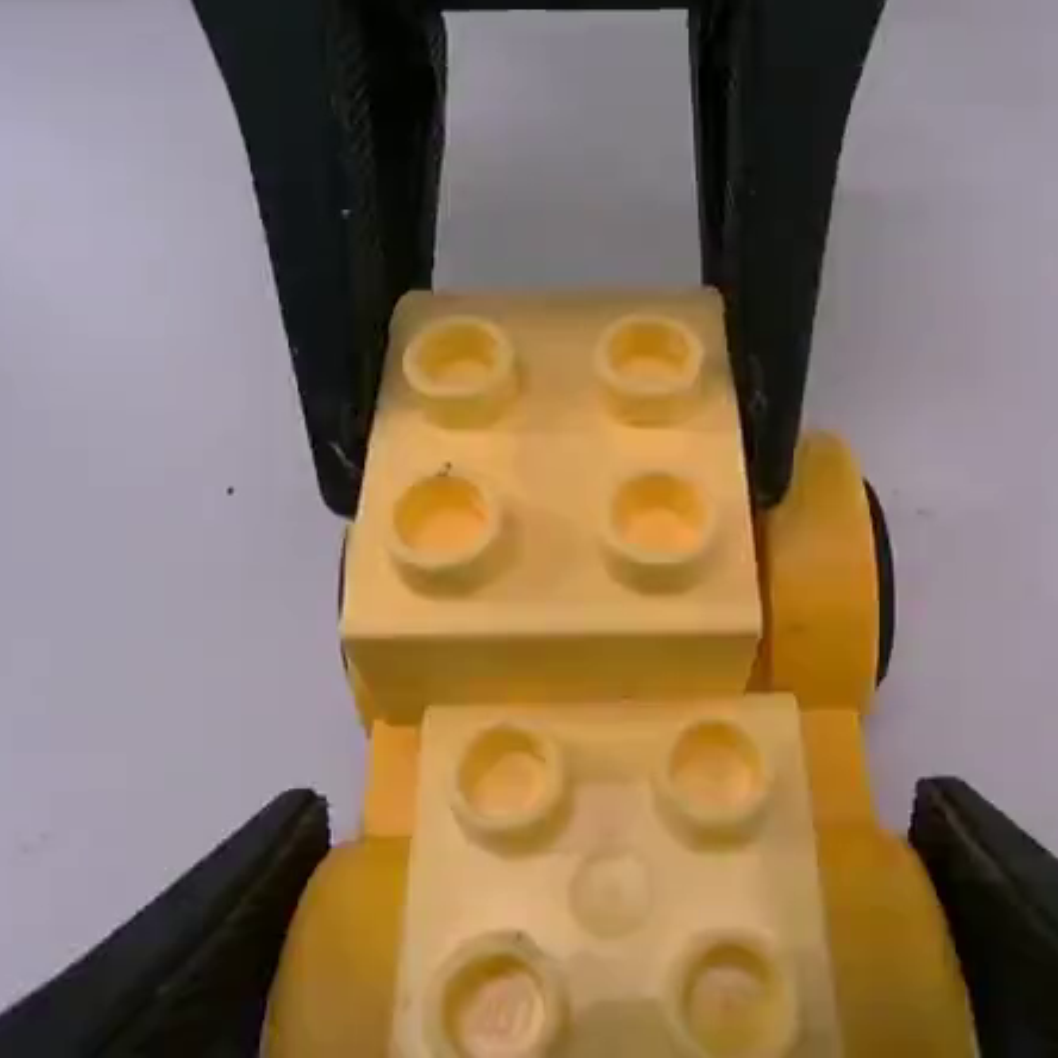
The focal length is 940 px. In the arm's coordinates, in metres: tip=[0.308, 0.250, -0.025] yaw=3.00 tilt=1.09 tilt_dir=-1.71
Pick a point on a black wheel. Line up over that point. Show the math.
Black wheel: pixel (882, 582)
Going straight down, the gripper lands at: (631, 839)
Gap right in the picture: about 0.029 m
Gap up in the picture: about 0.025 m
Picture right, in the arm's axes = (cos(yaw), sin(yaw)) = (cos(3.00), sin(3.00)) = (-0.990, 0.141)
Picture up, in the arm's axes = (-sin(yaw), cos(yaw)) = (-0.141, -0.990)
Move = gap right * picture right + gap up * picture up = 0.029 * (-0.990, 0.141) + 0.025 * (-0.141, -0.990) = (-0.032, -0.021) m
New position = tip + move = (0.308, 0.250) + (-0.032, -0.021) = (0.276, 0.229) m
Length of the move = sqrt((-0.032)^2 + (-0.021)^2) = 0.038 m
Lined up before moving (within 0.02 m)? 0.038 >= 0.02, so no
